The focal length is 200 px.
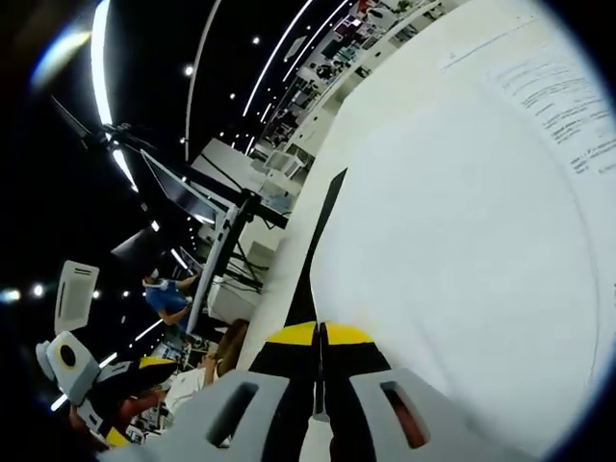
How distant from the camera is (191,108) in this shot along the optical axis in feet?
8.077

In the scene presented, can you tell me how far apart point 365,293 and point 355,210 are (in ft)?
0.363

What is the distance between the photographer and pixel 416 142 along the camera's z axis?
17.9 cm

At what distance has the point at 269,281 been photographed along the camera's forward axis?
15.69 inches

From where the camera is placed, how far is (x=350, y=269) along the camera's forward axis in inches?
7.24

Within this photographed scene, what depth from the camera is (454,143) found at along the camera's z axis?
127 millimetres

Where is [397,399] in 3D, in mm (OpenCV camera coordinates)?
(28, 56, 48)

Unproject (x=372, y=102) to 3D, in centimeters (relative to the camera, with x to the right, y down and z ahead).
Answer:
(13.7, -32.0, 40.0)

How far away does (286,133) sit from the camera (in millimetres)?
4483

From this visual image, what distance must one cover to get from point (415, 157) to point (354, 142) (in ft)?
0.718

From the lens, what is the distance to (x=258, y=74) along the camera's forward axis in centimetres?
373.4

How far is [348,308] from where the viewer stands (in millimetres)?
157

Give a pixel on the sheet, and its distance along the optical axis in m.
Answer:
(462, 221), 0.100 m

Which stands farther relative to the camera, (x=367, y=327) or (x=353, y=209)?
(x=353, y=209)

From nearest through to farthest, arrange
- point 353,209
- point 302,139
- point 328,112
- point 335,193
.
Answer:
point 353,209
point 335,193
point 328,112
point 302,139

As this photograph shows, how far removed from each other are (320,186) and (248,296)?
52.18 inches

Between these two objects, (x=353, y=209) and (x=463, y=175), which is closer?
(x=463, y=175)

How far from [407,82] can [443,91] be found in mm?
159
